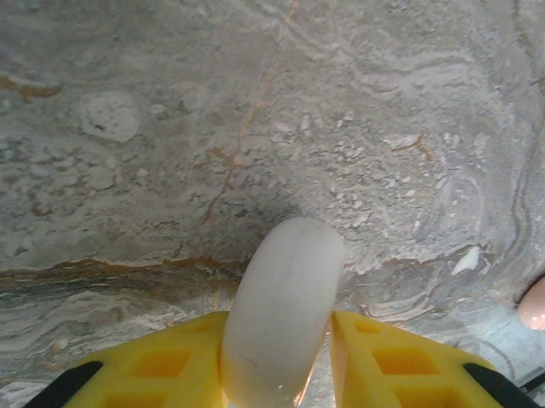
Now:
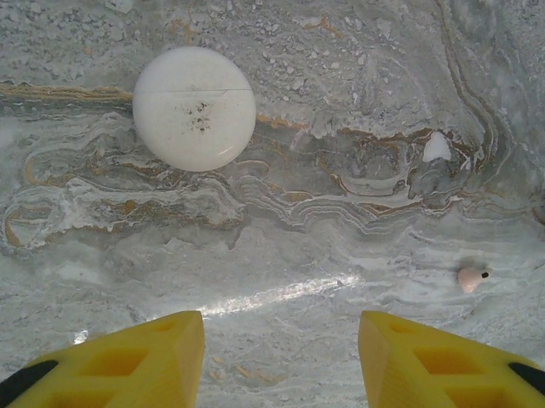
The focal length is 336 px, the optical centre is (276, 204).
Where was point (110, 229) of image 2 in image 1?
out of view
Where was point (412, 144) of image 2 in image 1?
[448, 262]
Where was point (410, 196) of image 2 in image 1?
[424, 307]
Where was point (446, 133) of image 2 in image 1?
[482, 246]
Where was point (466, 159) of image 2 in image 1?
[486, 265]
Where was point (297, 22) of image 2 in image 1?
[388, 143]
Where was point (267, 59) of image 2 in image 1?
[334, 194]
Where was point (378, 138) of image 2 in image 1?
[420, 262]
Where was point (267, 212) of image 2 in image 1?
hidden
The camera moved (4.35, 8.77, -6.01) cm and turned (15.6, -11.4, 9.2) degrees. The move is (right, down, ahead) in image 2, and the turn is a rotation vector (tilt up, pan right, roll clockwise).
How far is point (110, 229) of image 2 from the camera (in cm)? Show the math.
In image 1: out of view, so can't triangulate
Depth ≈ 14.7 cm
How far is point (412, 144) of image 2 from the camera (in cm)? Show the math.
In image 1: (448, 262)
Lens distortion: small
Corrected for the turn = (448, 262) rotated by (-15.6, 11.4, -9.2) degrees = (582, 337)
Shift in y = 337 − 144 = 193 px
Pixels from centre = 337 − 204 = 133 px
Depth = (focal length × move down − pixels from centre × move ahead) / shift = (336 × 8.77 − 133 × (-6.01)) / 193 = (2946.72 − (-799.33)) / 193 = 3746.05 / 193 = 19.4 cm
